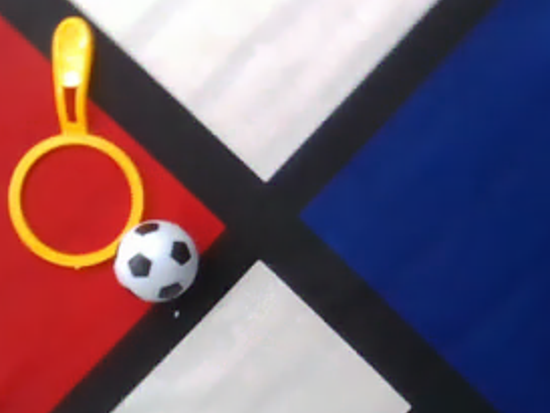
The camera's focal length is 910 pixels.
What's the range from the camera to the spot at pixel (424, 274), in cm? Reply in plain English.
That's 40.3 cm.

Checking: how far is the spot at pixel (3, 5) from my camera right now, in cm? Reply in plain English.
About 42.7 cm from the camera.

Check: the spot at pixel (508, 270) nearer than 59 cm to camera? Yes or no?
yes

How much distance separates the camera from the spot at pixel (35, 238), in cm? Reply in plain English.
That's 42.1 cm.

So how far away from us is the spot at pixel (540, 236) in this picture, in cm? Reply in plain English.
Roughly 39.8 cm.

